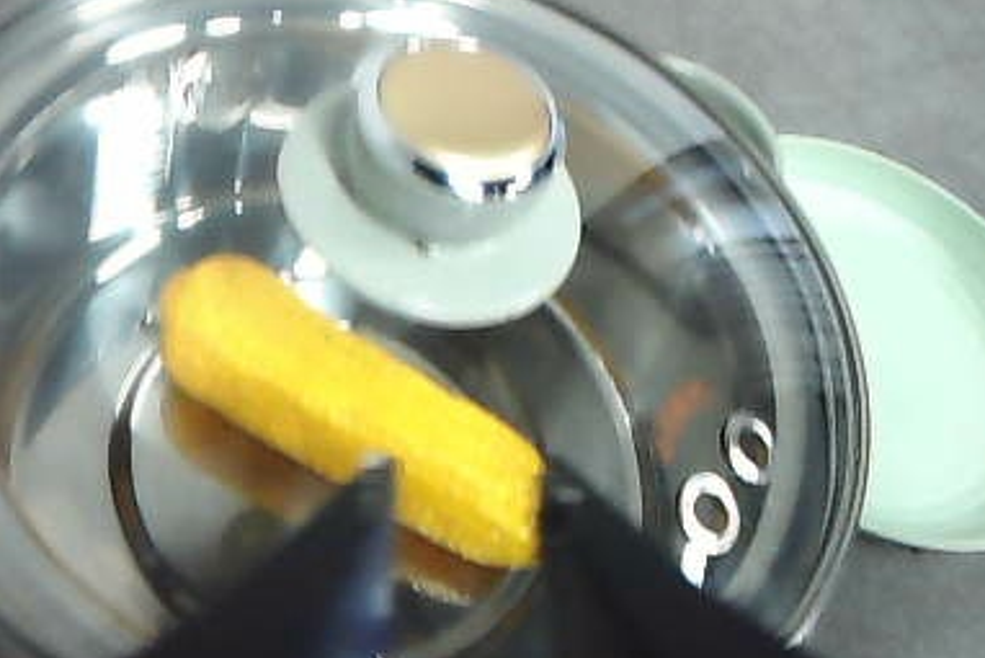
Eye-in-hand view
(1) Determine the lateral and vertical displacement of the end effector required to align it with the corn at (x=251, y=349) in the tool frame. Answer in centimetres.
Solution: 5.8 cm to the left and 6.1 cm down.
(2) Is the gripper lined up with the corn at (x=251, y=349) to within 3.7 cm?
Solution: No.
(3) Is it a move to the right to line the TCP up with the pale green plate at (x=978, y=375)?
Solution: Yes.
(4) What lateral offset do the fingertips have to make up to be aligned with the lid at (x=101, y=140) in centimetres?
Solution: 10.0 cm to the left.
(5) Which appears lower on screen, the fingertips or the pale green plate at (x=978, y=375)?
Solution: The fingertips.
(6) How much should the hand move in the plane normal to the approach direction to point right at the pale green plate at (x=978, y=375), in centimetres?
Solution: 22.3 cm to the right and 15.6 cm down.
